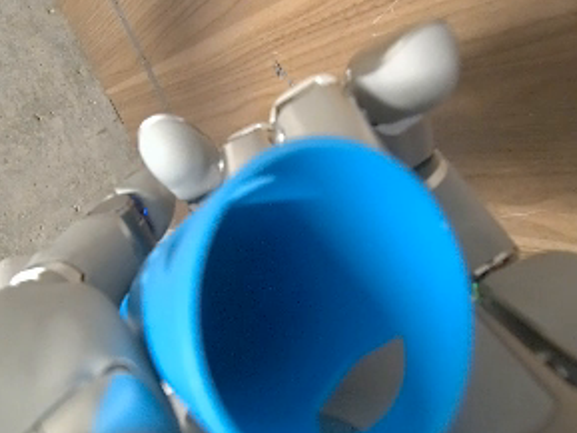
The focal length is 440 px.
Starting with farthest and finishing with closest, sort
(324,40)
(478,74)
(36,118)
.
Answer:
(36,118) → (324,40) → (478,74)

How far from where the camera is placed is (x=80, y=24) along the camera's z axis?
25.99 inches

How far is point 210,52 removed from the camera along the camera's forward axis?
43.5 cm

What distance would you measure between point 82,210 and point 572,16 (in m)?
0.72

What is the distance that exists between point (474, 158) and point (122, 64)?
51.9 cm

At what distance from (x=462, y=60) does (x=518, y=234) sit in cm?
10.7

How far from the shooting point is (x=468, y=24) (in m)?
0.24

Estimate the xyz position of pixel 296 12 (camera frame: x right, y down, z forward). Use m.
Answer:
(0.005, -0.136, 0.324)

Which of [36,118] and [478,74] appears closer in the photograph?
[478,74]

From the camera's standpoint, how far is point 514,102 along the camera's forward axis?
24.3 centimetres

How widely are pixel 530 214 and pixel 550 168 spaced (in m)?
0.03

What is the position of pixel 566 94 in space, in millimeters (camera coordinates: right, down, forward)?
(134, -54, 223)

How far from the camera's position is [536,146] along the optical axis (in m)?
0.25

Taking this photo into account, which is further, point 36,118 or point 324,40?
point 36,118

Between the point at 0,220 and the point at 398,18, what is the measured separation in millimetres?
665

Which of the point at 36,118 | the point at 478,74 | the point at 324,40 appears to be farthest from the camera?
the point at 36,118

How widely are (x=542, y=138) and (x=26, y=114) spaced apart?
710 mm

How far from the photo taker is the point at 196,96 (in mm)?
506

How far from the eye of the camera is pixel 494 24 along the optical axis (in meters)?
0.23

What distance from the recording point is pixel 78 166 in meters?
0.73

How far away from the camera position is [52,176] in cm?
71.0

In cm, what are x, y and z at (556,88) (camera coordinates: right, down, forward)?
(13.0, -5.7, 22.5)
